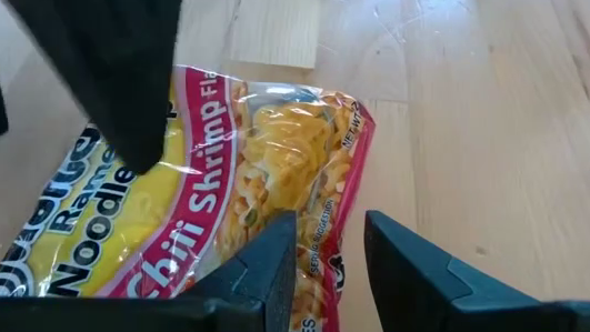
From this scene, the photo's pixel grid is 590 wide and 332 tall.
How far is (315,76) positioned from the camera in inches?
6.95

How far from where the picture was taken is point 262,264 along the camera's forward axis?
2.78 inches

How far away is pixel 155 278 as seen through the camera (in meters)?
0.095

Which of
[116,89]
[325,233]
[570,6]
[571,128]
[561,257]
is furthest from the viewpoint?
[570,6]

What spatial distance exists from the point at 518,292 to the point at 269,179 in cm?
6.8

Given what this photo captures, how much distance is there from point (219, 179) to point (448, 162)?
0.341ft

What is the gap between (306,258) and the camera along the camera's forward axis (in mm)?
109

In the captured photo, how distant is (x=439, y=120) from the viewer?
0.169 meters

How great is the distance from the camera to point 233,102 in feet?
0.400

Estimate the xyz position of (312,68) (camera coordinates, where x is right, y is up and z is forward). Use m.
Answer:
(0.009, 0.049, 0.179)

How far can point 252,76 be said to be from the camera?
0.174m

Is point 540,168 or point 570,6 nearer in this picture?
point 540,168

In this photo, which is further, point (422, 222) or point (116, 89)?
point (422, 222)

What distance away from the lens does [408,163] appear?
0.157 metres

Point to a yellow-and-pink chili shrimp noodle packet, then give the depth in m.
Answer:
(205, 198), 0.105 m

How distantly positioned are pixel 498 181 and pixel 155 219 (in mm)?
139

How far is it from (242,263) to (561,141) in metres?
0.170

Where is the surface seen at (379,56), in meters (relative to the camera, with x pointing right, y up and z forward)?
(0.044, 0.057, 0.186)
